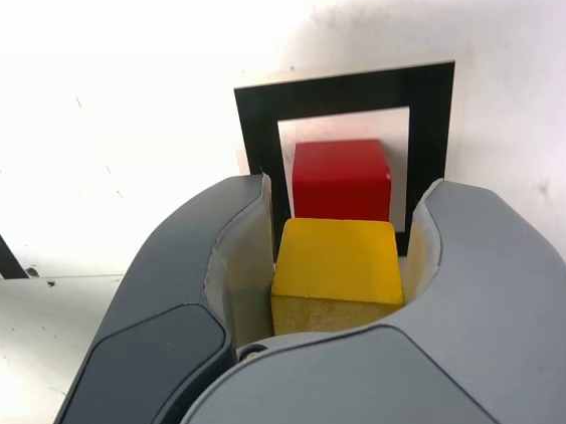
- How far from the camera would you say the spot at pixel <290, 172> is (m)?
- Roughly 0.204 metres from the viewpoint.
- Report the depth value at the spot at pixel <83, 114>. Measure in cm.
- About 19.4 centimetres.
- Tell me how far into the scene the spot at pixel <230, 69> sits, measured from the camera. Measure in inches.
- Roughly 7.0 inches.
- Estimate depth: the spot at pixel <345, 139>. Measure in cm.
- Estimated at 19.2 centimetres.
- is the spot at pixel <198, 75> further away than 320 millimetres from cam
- nope
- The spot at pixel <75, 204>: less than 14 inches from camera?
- yep
